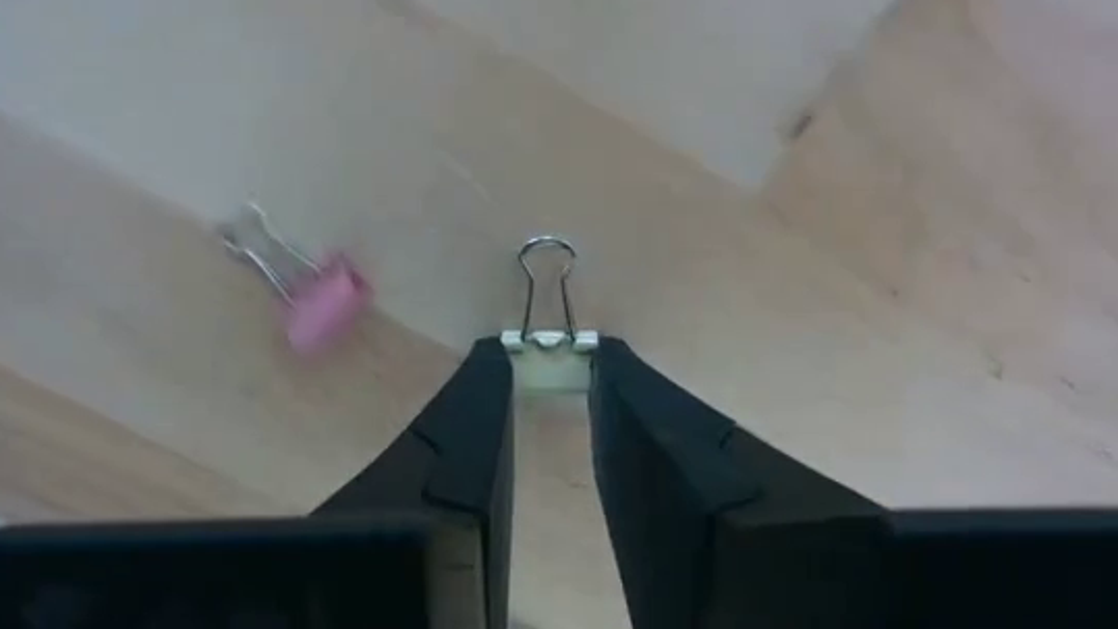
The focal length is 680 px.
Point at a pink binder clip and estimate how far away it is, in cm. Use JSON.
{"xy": [322, 289], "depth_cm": 11.3}
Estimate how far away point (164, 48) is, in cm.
10.5
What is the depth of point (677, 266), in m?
0.110
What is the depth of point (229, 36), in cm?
10.3
